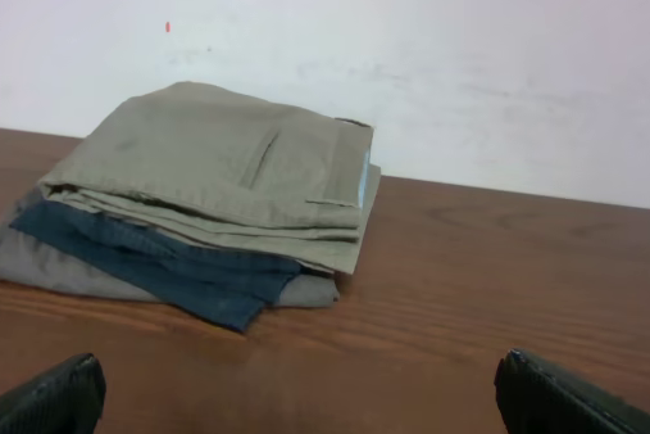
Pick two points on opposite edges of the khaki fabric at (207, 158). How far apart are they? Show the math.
True span ≈ 26.4 cm
Edge pixels: (86, 140), (359, 182)
Apparent span = √((359 − 86)² + (182 − 140)²) = 276 px
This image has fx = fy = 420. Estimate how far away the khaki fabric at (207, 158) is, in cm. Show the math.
Depth = focal length × true span / apparent span = 420 × 26.4 / 276 = 40.2 cm
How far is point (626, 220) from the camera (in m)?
0.593
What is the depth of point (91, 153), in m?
0.361
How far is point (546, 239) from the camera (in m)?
0.516
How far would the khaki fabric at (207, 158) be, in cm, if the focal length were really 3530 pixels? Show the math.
Depth = focal length × true span / apparent span = 3530 × 26.4 / 276 = 337.7 cm
